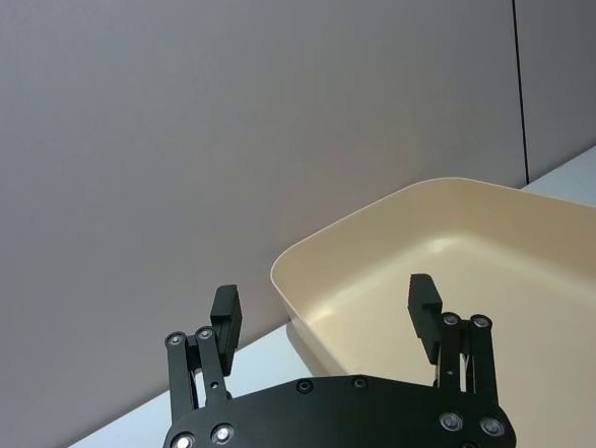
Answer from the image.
- Depth estimate for point [403, 195], please.
- 44.9 centimetres
- Nearer to camera: point [575, 138], or point [187, 181]?
- Point [187, 181]
- Say which is nearer to the lens: point [554, 32] or point [173, 245].
- Point [173, 245]
- Tell me the depth offset from point [557, 434] to point [79, 422].
- 10.6 centimetres
